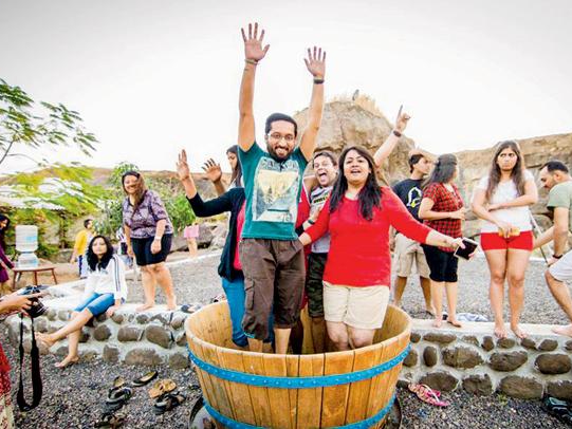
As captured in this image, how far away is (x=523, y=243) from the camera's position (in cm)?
259

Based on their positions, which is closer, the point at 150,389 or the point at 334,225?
the point at 334,225

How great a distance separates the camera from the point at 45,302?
4.11 metres

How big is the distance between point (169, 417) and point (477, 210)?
3238mm

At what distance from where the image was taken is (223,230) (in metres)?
15.1

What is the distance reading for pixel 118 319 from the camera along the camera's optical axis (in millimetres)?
3617

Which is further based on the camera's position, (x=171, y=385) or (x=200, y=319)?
(x=171, y=385)

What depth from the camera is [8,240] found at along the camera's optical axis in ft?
36.4

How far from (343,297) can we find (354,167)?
0.94 meters

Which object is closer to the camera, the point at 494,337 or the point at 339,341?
the point at 339,341

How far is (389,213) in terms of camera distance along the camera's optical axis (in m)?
2.18

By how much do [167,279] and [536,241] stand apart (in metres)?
4.14

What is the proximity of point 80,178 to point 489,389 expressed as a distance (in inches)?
275

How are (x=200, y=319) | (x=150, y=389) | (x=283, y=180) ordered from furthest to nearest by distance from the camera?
(x=150, y=389)
(x=200, y=319)
(x=283, y=180)

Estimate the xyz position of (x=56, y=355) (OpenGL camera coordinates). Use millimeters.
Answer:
(-2705, -1673, -3815)

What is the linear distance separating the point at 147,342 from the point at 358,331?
2.57 metres

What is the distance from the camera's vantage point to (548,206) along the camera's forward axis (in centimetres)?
265

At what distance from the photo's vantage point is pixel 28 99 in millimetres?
5159

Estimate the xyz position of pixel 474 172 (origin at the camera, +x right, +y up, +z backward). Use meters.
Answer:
(10.73, 2.38, -16.87)

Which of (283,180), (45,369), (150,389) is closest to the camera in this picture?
(283,180)

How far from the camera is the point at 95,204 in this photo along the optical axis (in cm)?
626

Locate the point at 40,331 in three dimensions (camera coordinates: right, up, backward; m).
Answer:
(-3.02, -1.45, -4.00)

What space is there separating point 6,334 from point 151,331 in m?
2.59
